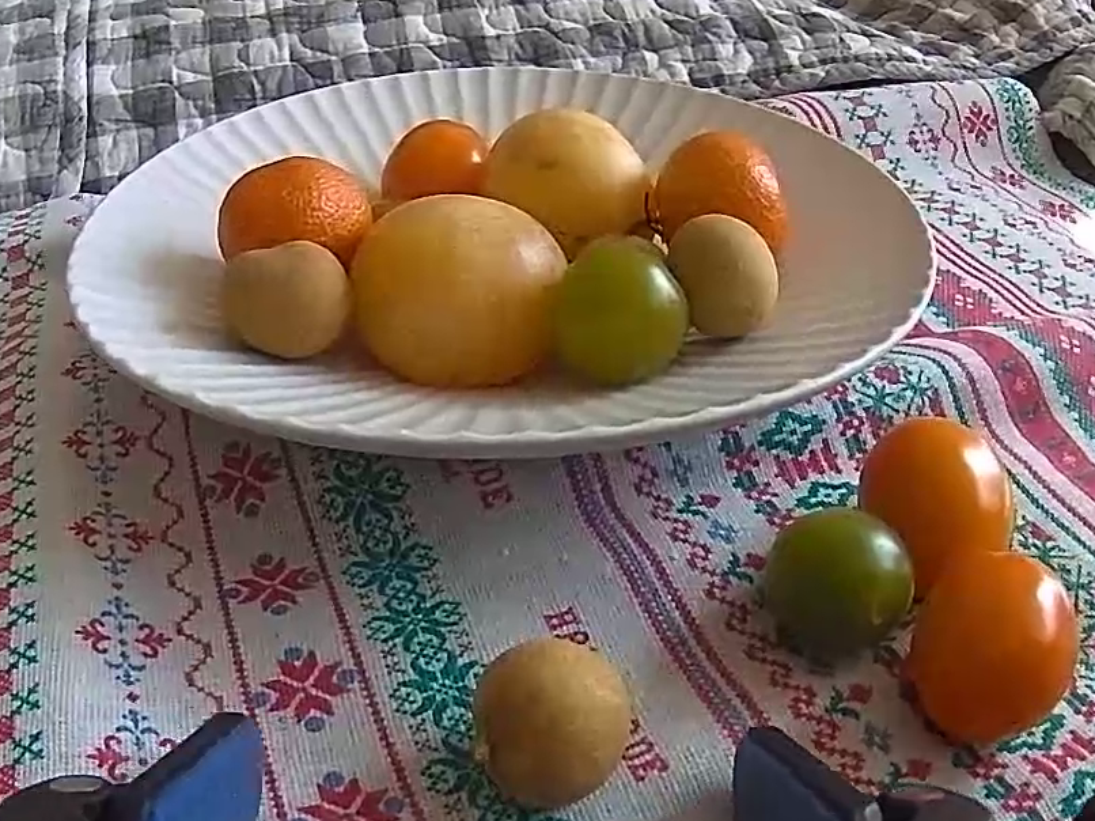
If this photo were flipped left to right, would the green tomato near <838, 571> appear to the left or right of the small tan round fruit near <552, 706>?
Left.
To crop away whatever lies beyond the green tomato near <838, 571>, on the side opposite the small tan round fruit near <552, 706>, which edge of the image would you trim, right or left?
Right.
